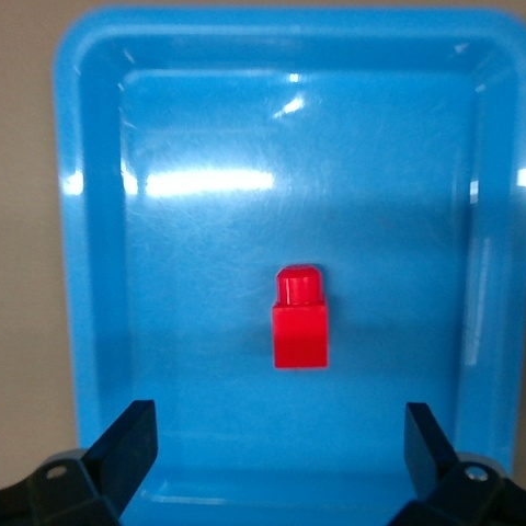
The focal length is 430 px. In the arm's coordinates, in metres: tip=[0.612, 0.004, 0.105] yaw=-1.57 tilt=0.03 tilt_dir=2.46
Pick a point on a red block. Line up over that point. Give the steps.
Red block: pixel (299, 311)
Spot straight below the gripper: (291, 360)
Error right in the image ≈ 0.005 m
Error up in the image ≈ 0.028 m
Image right, in the arm's axes = (cos(yaw), sin(yaw)) = (cos(-1.57), sin(-1.57)) = (0.001, -1.000)
Image up, in the arm's axes = (-sin(yaw), cos(yaw)) = (1.000, 0.001)
Move = error right × image right + error up × image up = 0.005 × (0.001, -1.000) + 0.028 × (1.000, 0.001) = (0.028, -0.005) m
New position = tip + move = (0.612, 0.004) + (0.028, -0.005) = (0.640, -0.001) m
Length of the move = √(0.028² + (-0.005)²) = 0.028 m
Lined up to begin with (within 0.02 m)? 0.028 ≥ 0.02, so no
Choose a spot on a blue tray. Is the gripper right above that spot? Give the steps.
Blue tray: pixel (241, 143)
Spot straight below the gripper: (291, 360)
Error right in the image ≈ -0.029 m
Error up in the image ≈ 0.126 m
Image right, in the arm's axes = (cos(yaw), sin(yaw)) = (cos(-1.57), sin(-1.57)) = (0.001, -1.000)
Image up, in the arm's axes = (-sin(yaw), cos(yaw)) = (1.000, 0.001)
Move = error right × image right + error up × image up = -0.029 × (0.001, -1.000) + 0.126 × (1.000, 0.001) = (0.126, 0.029) m
New position = tip + move = (0.612, 0.004) + (0.126, 0.029) = (0.738, 0.033) m
Length of the move = √(0.126² + 0.029²) = 0.129 m
Lined up (within 0.02 m)? 0.129 ≥ 0.02, so no
